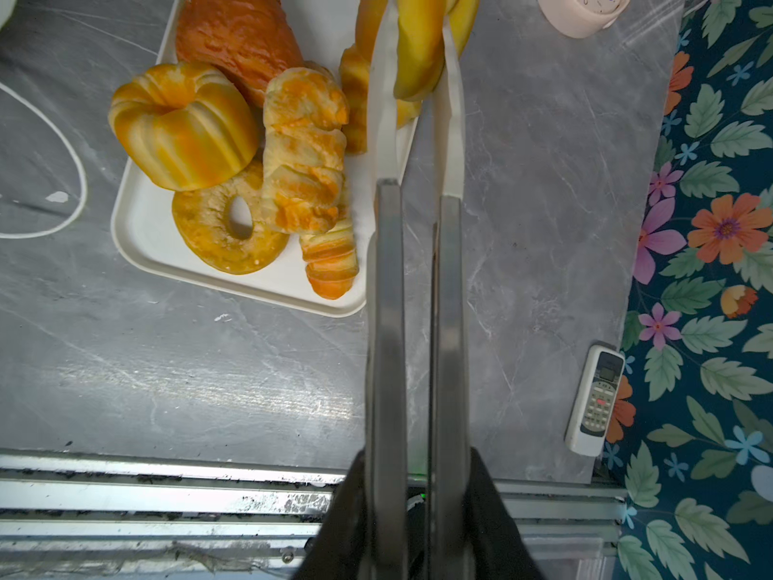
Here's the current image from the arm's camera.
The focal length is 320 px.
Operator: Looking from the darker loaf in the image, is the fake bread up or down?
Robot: down
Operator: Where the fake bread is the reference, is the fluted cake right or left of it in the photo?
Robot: left
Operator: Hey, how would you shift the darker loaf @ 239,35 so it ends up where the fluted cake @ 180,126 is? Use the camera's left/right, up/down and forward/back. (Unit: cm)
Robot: left by 2.2 cm, then down by 7.8 cm, then back by 3.1 cm
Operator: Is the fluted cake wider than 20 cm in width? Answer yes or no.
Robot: no
